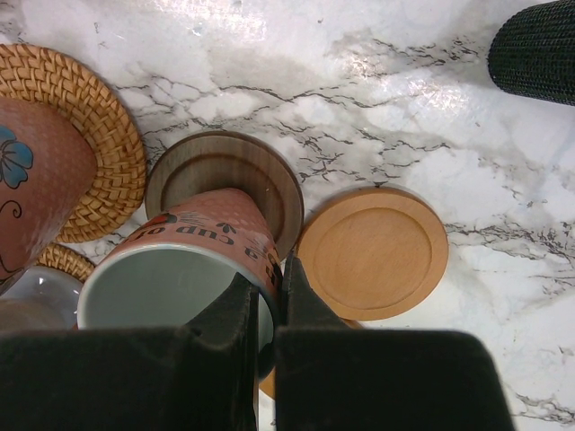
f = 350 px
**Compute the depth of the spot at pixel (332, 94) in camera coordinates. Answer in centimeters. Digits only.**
17.8

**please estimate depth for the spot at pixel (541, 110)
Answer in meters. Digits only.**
0.179

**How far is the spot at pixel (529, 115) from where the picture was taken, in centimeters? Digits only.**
18.0

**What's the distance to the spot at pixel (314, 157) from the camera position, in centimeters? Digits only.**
19.2

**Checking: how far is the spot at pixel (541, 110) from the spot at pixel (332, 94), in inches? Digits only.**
4.2

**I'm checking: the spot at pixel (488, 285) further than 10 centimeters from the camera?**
yes

